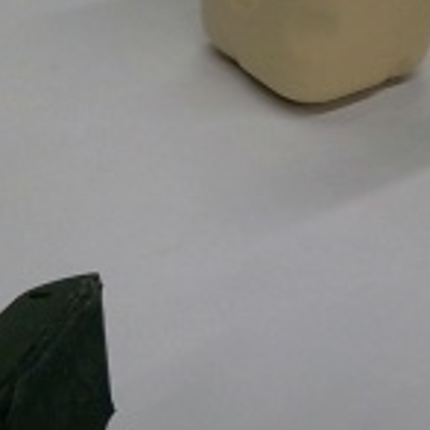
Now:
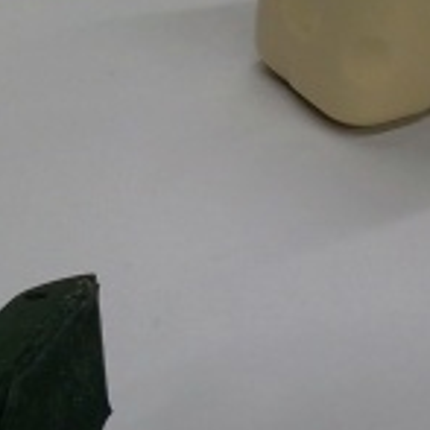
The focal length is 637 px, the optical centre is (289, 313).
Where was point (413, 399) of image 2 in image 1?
[377, 383]
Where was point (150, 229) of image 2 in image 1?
[98, 227]
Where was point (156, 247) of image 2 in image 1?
[105, 245]
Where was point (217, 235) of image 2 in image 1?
[169, 228]
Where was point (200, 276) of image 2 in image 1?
[151, 272]
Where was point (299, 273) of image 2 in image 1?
[255, 261]
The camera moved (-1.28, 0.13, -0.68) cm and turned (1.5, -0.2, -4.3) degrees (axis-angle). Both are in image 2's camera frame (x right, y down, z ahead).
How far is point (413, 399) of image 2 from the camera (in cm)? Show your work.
Same point in image 1: (377, 383)
Lens distortion: small
Corrected for the turn = (377, 383) rotated by (-1.5, 0.2, 4.3) degrees = (373, 406)
Disparity in x = 373 - 413 = -40 px
Pixels from centre = 373 - 289 = 84 px
Depth = (focal length * move right - pixels from centre * move ahead) / disparity = (637 * (-1.28) - 84 * (-0.68)) / (-40) = (-815.36 - (-57.12)) / (-40) = -758.24 / (-40) = 19.0 cm
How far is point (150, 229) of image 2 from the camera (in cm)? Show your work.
Same point in image 1: (98, 227)
Lens distortion: small
Corrected for the turn = (98, 227) rotated by (-1.5, 0.2, 4.3) degrees = (107, 230)
Disparity in x = 107 - 150 = -43 px
Pixels from centre = 107 - 289 = -182 px
Depth = (focal length * move right - pixels from centre * move ahead) / disparity = (637 * (-1.28) - (-182) * (-0.68)) / (-43) = (-815.36 - 123.76) / (-43) = -939.12 / (-43) = 21.8 cm
